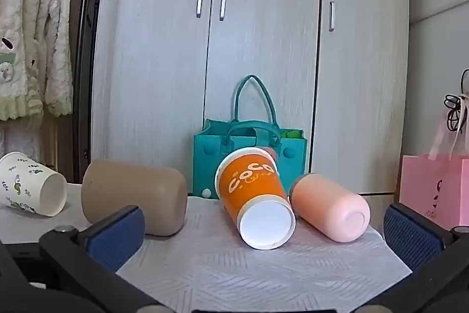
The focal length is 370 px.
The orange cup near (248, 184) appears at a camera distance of 401 mm.
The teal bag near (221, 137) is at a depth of 932 mm.
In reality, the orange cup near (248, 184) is 69 mm wide.
